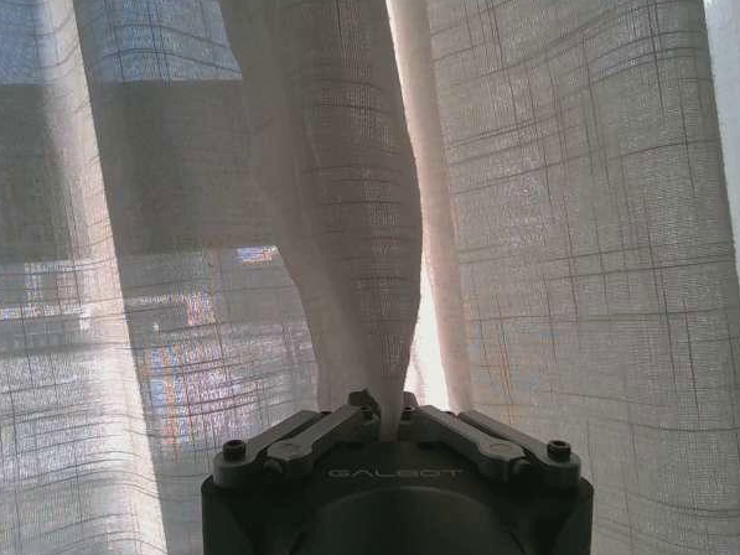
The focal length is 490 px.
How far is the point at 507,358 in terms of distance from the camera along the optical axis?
0.839 ft

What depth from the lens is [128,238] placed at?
215 millimetres

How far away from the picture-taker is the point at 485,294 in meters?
0.258

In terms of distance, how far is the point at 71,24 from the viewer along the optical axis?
205 mm

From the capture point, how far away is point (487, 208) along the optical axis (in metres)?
0.257

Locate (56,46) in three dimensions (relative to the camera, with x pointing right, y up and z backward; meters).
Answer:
(-0.136, 0.100, -0.206)

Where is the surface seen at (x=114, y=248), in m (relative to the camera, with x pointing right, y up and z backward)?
(-0.115, 0.013, -0.213)

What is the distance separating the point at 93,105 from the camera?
0.210 metres

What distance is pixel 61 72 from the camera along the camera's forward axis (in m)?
0.208

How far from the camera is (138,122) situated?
210 millimetres

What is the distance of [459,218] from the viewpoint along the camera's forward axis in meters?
0.255
